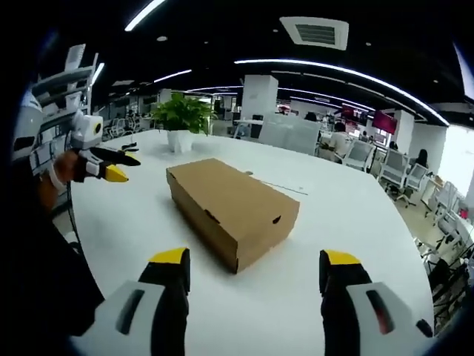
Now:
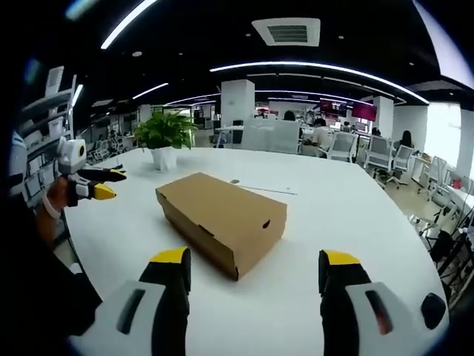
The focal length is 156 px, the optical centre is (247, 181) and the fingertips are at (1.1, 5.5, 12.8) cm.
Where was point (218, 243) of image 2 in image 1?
[223, 231]
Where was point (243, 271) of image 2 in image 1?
[243, 264]
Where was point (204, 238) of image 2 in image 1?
[208, 224]
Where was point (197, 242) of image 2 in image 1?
[200, 227]
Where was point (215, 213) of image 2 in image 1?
[225, 200]
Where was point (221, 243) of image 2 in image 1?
[226, 232]
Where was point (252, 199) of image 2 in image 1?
[264, 193]
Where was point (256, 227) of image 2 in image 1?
[266, 221]
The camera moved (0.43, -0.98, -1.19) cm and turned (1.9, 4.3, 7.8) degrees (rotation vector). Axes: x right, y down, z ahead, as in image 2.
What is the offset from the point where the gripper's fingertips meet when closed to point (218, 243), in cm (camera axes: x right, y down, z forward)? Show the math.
In image 1: (223, 231)
Lens distortion: small
Without the rotation = (223, 231) rotated by (-1.9, -4.3, -7.8) degrees = (218, 241)
Shift in y = 241 - 243 = -2 px, too small to triangulate
Depth by eye ≈ 21.3 cm
Right of the camera ≈ -4.2 cm
Down from the camera ≈ 9.2 cm
From the fingertips = (right, down, depth) - fingertips = (-4.2, 9.2, 21.3) - (1.1, 5.5, 12.8) = (-5.3, 3.7, 8.5) cm
Between the fingers? no
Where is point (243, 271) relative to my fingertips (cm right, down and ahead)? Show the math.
In image 1: (243, 264)
Lens distortion: too large to triangulate
Depth by eye ≈ 23.5 cm
Right of the camera ≈ -0.7 cm
Down from the camera ≈ 15.6 cm
From the fingertips = (right, down, depth) - fingertips = (-0.7, 15.6, 23.5) - (1.1, 5.5, 12.8) = (-1.8, 10.1, 10.7) cm
Between the fingers? no
